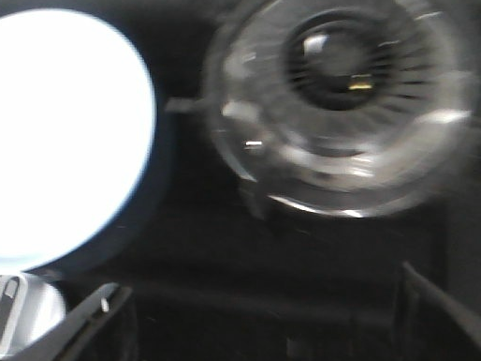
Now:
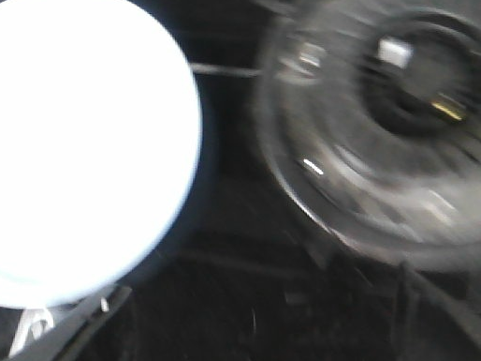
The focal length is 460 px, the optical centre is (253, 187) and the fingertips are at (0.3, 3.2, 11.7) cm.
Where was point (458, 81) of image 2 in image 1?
[366, 56]
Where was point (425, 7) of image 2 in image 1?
[326, 9]
